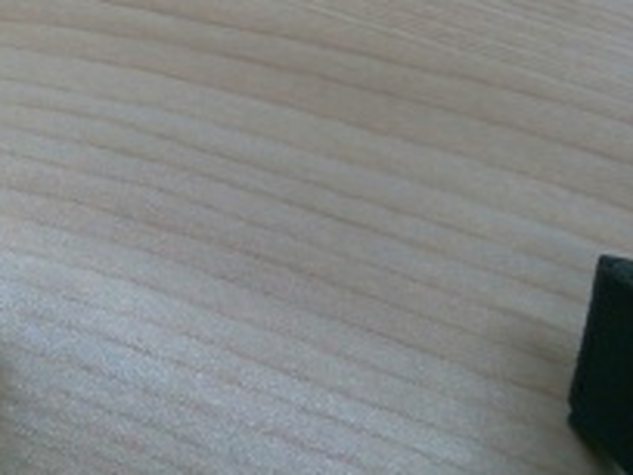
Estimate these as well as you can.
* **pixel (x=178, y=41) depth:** 12.8 cm
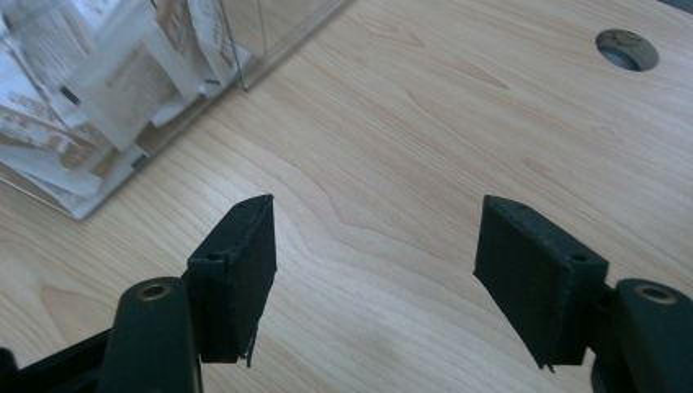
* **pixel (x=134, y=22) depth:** 17.2 cm
